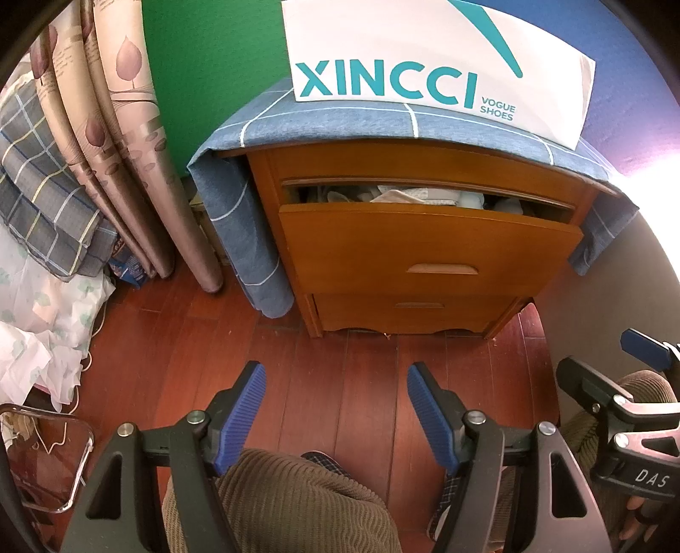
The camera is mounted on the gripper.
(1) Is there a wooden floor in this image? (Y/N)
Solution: Y
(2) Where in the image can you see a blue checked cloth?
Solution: (340, 123)
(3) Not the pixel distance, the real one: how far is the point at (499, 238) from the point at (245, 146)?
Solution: ~272 mm
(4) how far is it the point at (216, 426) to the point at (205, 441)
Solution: ~7 mm
